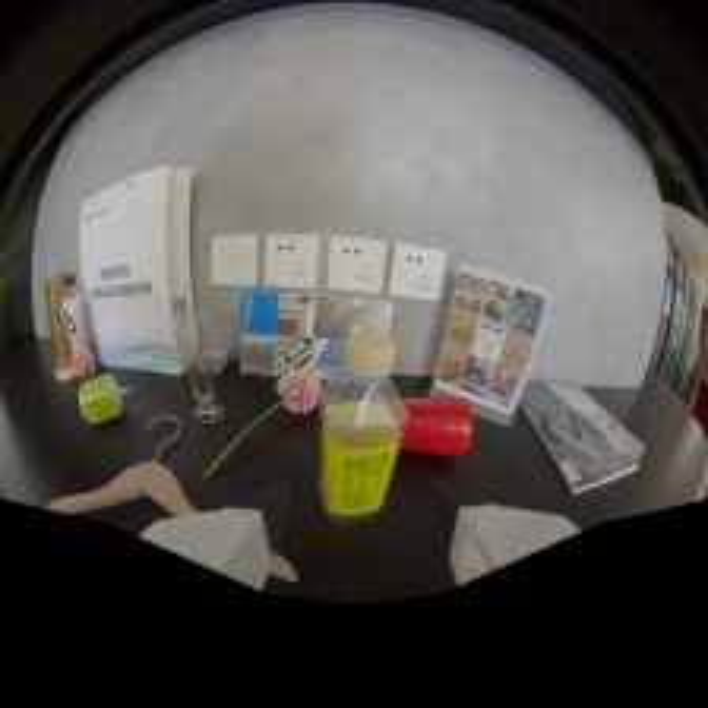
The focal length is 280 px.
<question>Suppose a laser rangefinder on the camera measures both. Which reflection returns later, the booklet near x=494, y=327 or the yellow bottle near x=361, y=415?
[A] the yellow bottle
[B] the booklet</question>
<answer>B</answer>
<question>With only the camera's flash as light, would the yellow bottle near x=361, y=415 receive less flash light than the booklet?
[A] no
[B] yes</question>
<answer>A</answer>
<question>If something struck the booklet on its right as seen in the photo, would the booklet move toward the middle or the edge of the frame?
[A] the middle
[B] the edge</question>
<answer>A</answer>
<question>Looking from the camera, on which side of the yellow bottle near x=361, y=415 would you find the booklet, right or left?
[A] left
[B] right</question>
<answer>B</answer>
